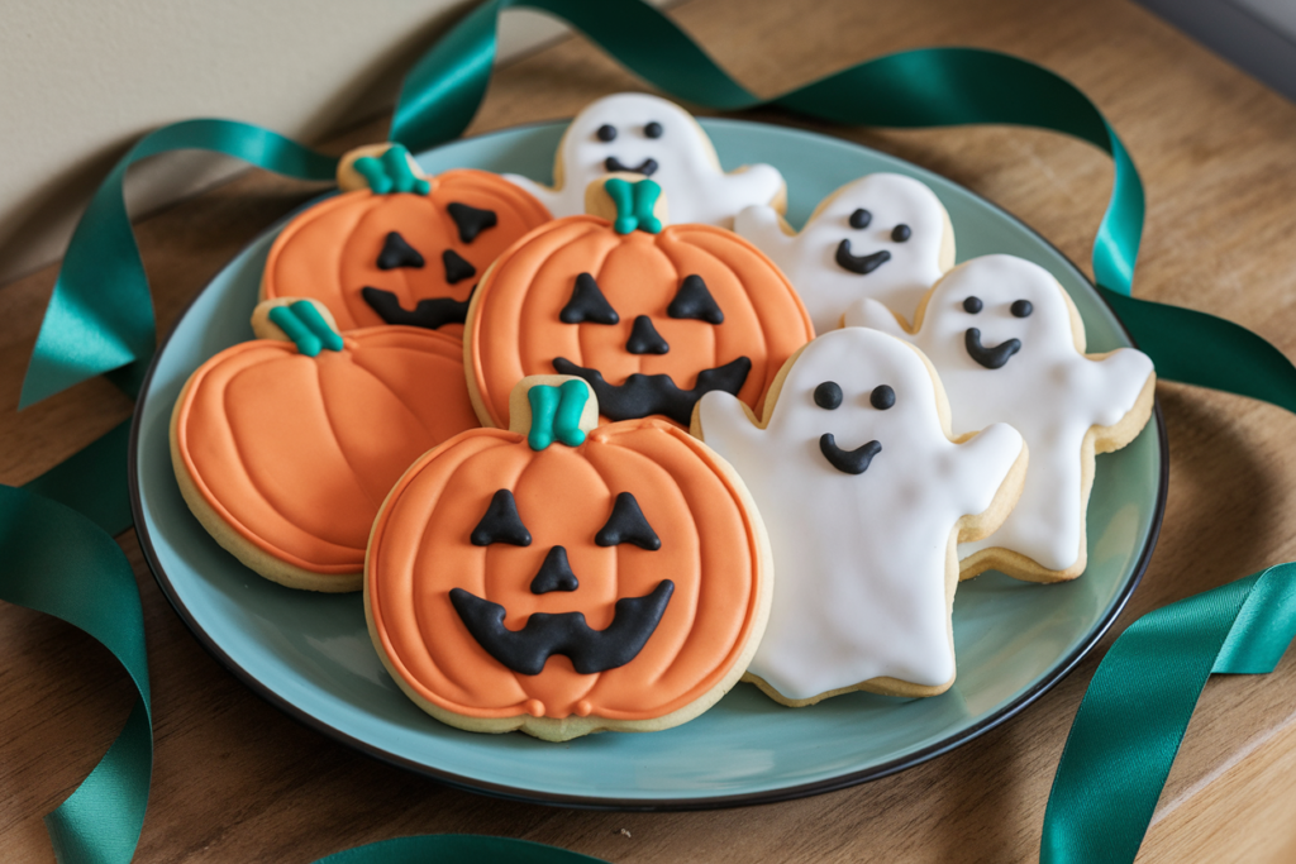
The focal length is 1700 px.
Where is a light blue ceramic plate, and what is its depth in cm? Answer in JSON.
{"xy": [746, 719], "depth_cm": 41.6}
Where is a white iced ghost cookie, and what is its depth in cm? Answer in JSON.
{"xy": [861, 515], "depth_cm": 41.9}
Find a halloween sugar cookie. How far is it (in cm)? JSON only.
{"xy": [567, 574], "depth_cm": 40.5}
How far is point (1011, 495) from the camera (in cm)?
42.6
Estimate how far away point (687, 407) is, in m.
0.45
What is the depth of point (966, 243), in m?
0.51
